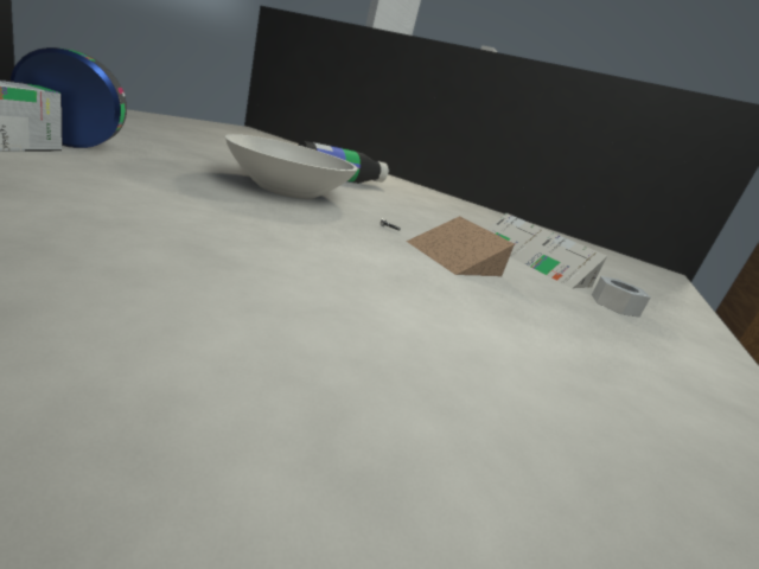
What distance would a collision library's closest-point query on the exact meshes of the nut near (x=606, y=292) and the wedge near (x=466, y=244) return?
3.5 in
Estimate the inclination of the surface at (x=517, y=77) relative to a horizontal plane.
90 deg
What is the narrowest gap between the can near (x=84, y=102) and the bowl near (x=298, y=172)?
3.7 in
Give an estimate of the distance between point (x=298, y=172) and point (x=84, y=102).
8.0 in
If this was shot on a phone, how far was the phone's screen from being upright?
21 deg
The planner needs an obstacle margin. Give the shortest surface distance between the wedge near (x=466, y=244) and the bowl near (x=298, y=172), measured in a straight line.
3.9 in
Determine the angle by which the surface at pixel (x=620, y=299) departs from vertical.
0 deg
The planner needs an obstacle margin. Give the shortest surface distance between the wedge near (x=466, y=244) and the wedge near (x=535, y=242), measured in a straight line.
2.7 in
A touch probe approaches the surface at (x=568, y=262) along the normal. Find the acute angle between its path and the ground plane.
49 deg
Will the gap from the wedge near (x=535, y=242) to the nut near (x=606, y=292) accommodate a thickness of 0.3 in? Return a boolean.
true
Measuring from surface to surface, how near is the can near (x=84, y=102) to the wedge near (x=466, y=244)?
11.8 in
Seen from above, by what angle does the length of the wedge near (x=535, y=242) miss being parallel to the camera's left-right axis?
55 deg
